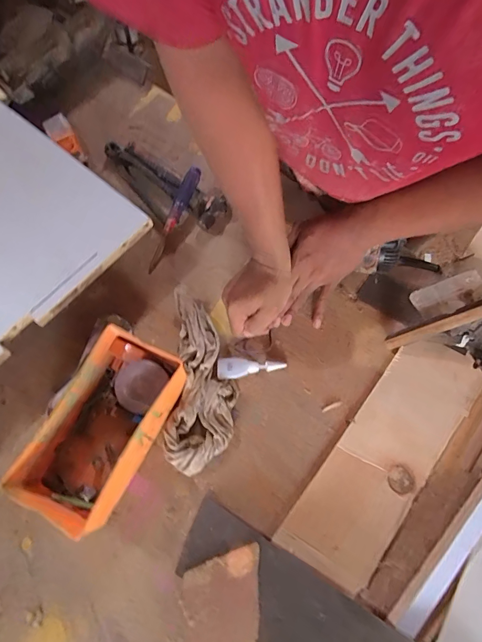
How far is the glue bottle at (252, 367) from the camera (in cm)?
58.2
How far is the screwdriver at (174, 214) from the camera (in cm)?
66.5
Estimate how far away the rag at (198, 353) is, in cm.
57.5
